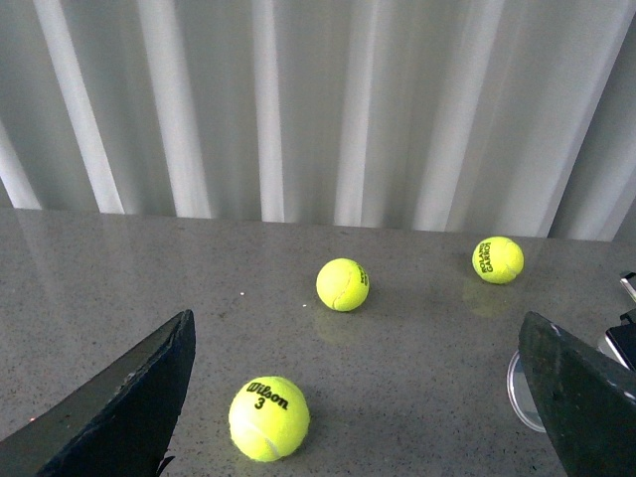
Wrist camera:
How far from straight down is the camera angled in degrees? 60
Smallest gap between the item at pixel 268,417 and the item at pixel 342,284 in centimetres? 15.6
